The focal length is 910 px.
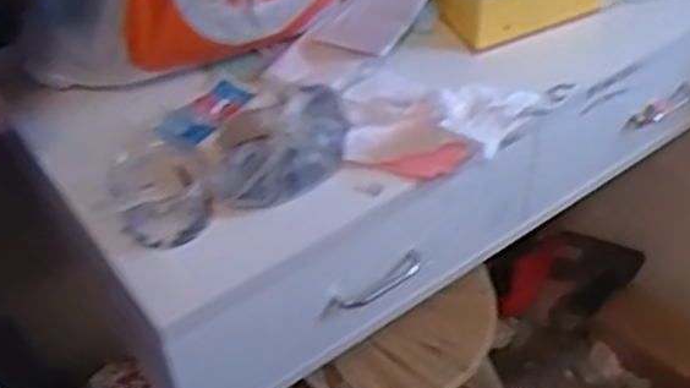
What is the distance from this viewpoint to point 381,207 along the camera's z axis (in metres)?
0.85

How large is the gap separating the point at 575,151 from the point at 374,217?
280 millimetres

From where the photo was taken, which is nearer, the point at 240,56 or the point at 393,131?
the point at 393,131

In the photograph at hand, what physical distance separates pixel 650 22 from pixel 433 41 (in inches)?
9.74

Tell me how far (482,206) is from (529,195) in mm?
80

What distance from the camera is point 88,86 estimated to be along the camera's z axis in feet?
3.11

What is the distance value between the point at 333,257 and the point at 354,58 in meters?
0.22

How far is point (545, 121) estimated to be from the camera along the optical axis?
91.0 cm

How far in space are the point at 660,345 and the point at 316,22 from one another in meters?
0.83

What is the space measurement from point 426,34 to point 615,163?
0.957ft

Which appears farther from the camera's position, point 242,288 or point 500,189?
point 500,189

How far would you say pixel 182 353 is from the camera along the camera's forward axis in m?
0.79

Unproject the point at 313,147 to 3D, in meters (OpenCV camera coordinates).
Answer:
(-0.028, -0.042, 0.828)

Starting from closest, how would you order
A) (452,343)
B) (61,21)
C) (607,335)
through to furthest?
(61,21)
(452,343)
(607,335)

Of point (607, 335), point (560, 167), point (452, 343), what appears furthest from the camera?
point (607, 335)

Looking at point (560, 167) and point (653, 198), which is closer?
point (560, 167)

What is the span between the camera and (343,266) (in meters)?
0.86

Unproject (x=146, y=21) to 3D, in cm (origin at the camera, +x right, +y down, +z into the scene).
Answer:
(-17.8, -15.6, 82.9)

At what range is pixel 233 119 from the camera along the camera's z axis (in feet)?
2.85

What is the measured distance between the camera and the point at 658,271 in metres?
1.43

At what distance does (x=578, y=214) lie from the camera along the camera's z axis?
4.876 feet

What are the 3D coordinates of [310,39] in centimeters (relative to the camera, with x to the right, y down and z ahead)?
(-3.6, -16.3, 95.9)

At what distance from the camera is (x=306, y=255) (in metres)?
0.82
